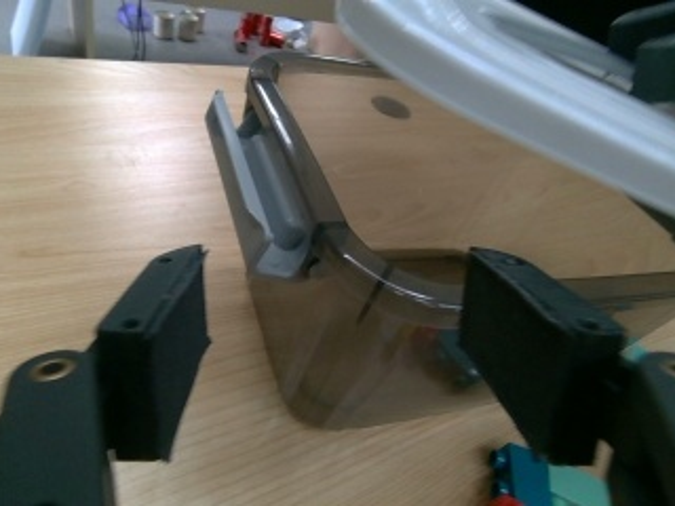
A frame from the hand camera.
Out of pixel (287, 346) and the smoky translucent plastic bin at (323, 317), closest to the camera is the smoky translucent plastic bin at (323, 317).
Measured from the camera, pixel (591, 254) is 304 mm away.
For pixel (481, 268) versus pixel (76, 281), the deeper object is pixel (76, 281).
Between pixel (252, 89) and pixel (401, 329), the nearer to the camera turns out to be pixel (401, 329).
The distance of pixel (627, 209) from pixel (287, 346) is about 214 mm.
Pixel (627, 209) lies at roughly 281 mm from the camera.
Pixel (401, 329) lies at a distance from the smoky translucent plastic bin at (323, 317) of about 33 mm.
